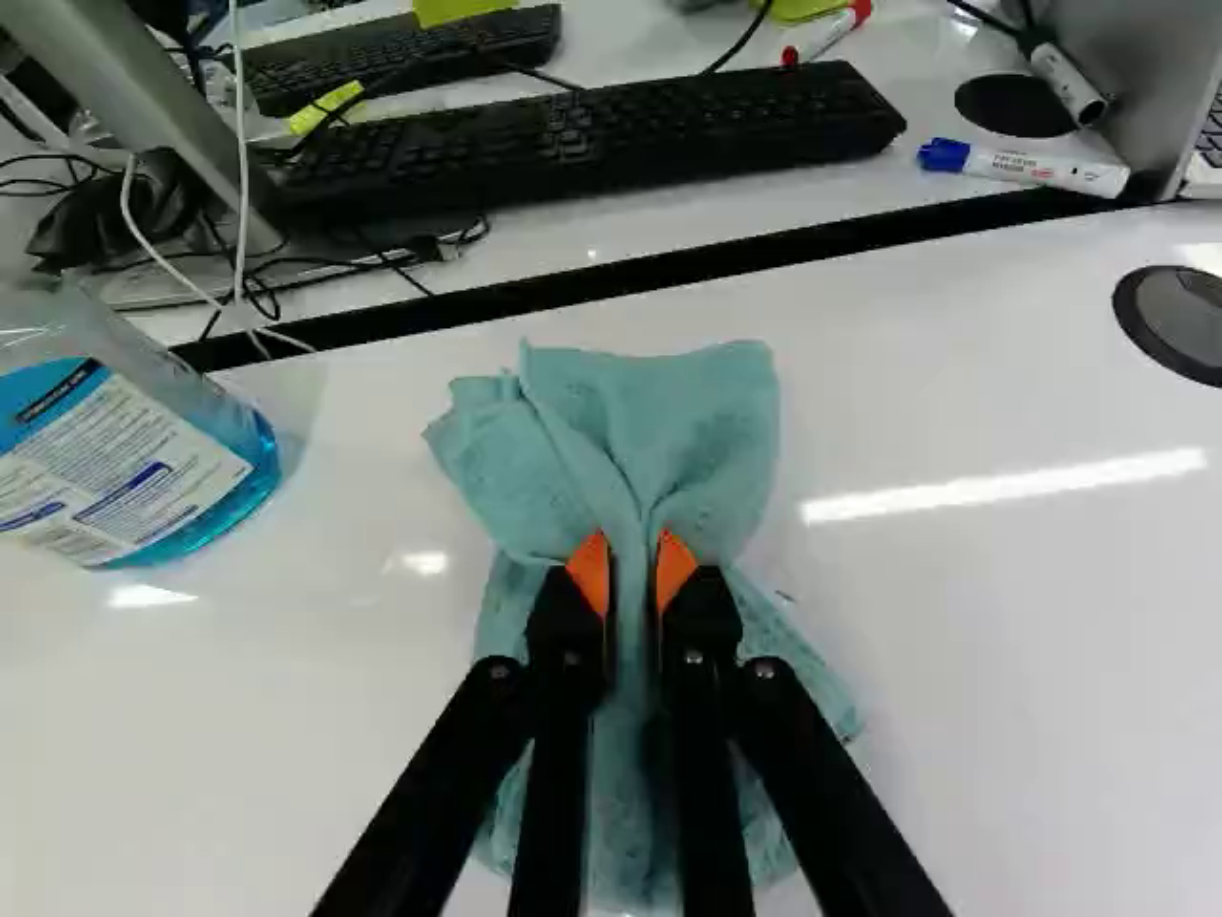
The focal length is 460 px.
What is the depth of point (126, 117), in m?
0.239
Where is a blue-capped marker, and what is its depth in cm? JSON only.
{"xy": [1022, 169], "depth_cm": 28.4}
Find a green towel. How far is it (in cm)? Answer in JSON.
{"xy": [652, 419], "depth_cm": 17.8}
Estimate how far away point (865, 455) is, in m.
0.226
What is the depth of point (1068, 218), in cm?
28.1
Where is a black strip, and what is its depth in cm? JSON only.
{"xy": [764, 260], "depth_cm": 30.2}
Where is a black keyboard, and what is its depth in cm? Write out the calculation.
Pixel: (592, 144)
Edges: (278, 188), (887, 100)
Span in pixels = √((887 - 278)² + (188 - 100)²) = 615 px
True span ≈ 43.3 cm
Depth = focal length × true span / span in pixels = 460 × 43.3 / 615 = 32.4 cm
